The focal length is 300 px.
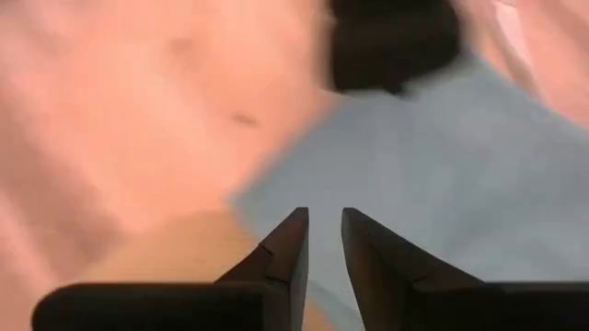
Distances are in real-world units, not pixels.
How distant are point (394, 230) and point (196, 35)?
23.0cm

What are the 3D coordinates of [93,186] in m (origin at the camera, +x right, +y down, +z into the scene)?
(-0.166, 0.015, 0.242)

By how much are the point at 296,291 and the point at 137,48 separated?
27.0 centimetres

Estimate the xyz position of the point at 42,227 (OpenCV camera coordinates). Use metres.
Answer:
(-0.205, 0.049, 0.240)

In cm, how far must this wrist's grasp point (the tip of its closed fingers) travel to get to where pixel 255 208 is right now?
13.2

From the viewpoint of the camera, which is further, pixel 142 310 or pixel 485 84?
pixel 485 84

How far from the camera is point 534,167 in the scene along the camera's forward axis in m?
0.229

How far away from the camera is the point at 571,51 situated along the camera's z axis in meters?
0.240

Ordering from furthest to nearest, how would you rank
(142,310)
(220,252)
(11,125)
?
(11,125), (220,252), (142,310)

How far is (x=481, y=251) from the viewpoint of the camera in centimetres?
22.3

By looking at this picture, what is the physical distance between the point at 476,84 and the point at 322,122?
0.128 m

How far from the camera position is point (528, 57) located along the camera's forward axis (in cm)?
24.0

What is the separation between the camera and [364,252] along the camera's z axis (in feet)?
0.262

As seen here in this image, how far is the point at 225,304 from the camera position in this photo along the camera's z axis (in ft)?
0.114

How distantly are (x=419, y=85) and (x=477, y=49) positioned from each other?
0.059m

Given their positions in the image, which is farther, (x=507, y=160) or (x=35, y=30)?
(x=35, y=30)

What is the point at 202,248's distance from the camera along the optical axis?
9.05 inches

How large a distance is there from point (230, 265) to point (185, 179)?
77 millimetres

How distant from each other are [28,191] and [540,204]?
0.408m

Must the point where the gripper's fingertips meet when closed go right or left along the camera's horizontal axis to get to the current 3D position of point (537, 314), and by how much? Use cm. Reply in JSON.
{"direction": "right", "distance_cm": 1.8}

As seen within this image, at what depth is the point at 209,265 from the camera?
0.746 ft

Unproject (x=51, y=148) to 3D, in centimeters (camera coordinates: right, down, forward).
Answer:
(-20.6, -1.6, 24.8)

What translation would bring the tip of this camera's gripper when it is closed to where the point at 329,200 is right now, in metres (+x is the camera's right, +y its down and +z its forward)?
(0.015, 0.008, 0.123)

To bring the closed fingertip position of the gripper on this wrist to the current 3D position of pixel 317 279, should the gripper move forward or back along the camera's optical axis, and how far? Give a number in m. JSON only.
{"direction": "forward", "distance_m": 0.114}

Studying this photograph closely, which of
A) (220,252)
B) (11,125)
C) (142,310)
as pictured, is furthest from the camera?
(11,125)

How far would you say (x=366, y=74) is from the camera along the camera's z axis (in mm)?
241

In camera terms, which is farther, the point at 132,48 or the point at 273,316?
the point at 132,48
